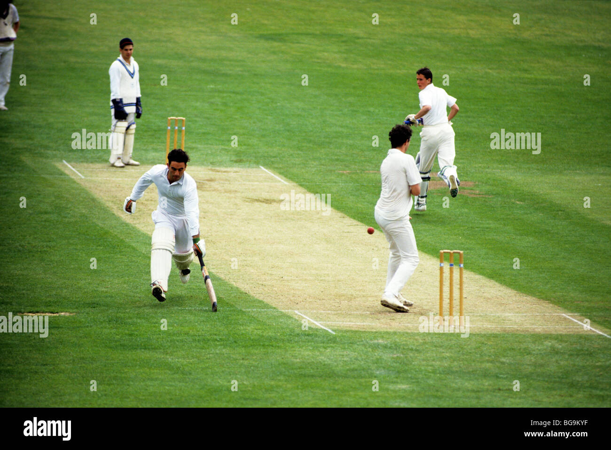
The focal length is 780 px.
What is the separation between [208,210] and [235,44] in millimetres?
17796

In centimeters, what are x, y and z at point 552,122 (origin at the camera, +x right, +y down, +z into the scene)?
(801, -333, 2516)

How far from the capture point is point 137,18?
34.4m

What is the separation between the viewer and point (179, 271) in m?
11.6

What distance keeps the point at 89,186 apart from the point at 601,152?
14.2m

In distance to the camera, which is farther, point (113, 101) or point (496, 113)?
point (496, 113)

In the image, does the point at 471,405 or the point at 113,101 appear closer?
the point at 471,405

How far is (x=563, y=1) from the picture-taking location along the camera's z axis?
1517 inches

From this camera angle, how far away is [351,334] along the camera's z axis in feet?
30.9

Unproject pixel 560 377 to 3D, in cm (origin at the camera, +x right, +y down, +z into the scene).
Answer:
(263, 157, 801)

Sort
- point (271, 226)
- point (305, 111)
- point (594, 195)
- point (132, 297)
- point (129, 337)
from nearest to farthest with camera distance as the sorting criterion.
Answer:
point (129, 337) < point (132, 297) < point (271, 226) < point (594, 195) < point (305, 111)

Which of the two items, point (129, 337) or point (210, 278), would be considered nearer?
point (129, 337)

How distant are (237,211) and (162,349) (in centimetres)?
750

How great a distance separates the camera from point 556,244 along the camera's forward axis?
1430cm

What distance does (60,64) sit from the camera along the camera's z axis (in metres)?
29.0

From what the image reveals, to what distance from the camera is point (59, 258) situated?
1276cm

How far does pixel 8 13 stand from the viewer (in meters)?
20.7

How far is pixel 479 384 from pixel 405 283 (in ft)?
11.0

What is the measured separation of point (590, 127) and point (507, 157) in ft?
14.7

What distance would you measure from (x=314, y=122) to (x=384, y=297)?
14.5 meters

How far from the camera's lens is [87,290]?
1114cm

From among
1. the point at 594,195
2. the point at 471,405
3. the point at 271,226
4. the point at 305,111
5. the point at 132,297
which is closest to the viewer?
the point at 471,405
